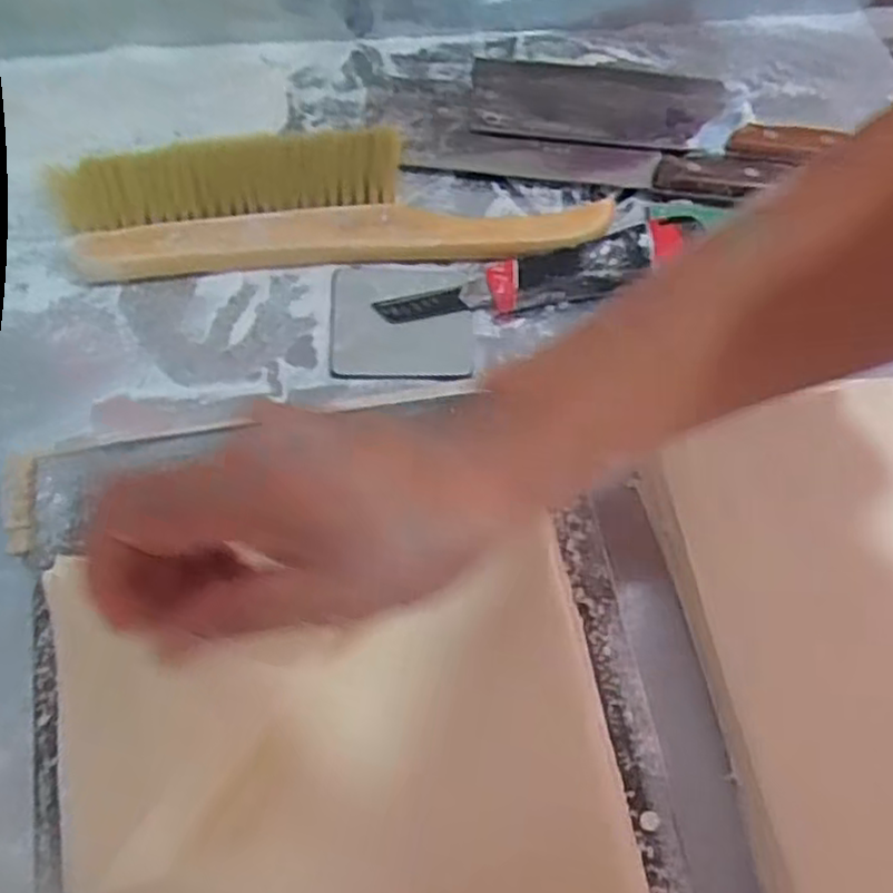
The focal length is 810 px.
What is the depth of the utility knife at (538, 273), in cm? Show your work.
Edges: (379, 316), (703, 228)
Actual size parallel to the image plane ≈ 20.6 cm
Size in pixels = √((703 − 379)² + (316 − 228)²) = 336 px
Distance from the camera = focal length × actual size / size in pixels = 810 × 20.6 / 336 = 49.7 cm
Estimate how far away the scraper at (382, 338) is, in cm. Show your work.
Edges: (329, 322), (473, 322)
Actual size parallel to the image plane ≈ 8.7 cm
Size in pixels = 473 − 329 = 144 px
Distance from the camera = focal length × actual size / size in pixels = 810 × 8.7 / 144 = 48.9 cm
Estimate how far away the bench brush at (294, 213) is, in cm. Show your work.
Edges: (67, 234), (613, 202)
Actual size parallel to the image plane ≈ 34.3 cm
Size in pixels = √((613 − 67)² + (234 − 202)²) = 547 px
Distance from the camera = focal length × actual size / size in pixels = 810 × 34.3 / 547 = 50.8 cm
